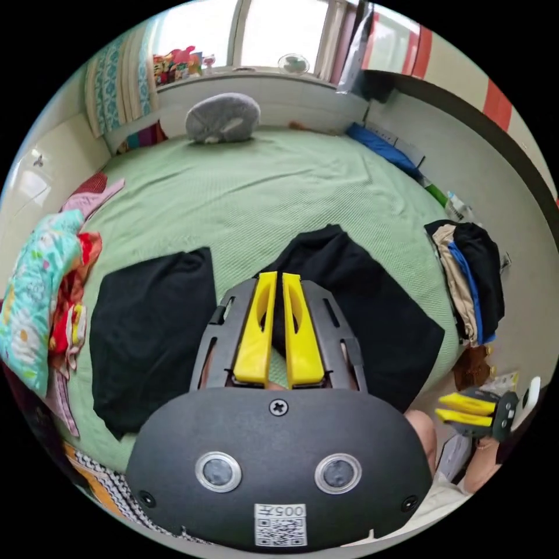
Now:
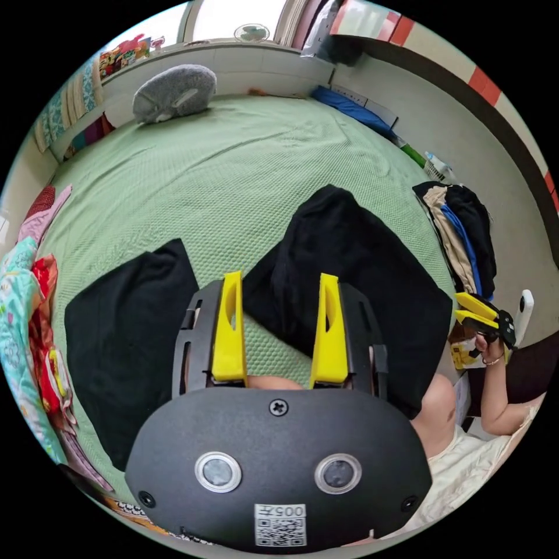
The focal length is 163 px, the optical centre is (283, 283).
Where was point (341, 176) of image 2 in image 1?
[349, 213]
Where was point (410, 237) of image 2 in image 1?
[409, 273]
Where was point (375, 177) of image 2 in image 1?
[386, 215]
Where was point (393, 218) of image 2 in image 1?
[394, 253]
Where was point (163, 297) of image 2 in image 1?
[187, 285]
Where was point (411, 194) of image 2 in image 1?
[422, 233]
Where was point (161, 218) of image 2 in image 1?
[198, 228]
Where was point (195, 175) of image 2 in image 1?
[230, 200]
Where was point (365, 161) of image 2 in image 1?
[379, 200]
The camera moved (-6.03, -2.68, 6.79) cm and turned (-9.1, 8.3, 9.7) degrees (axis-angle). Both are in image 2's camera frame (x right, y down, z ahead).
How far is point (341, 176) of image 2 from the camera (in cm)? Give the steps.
Match in image 1: (349, 213)
Lens distortion: too large to triangulate
Depth ~ 40.1 cm
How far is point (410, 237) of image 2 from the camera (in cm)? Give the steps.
Match in image 1: (409, 273)
Lens distortion: too large to triangulate
Depth ~ 37.2 cm
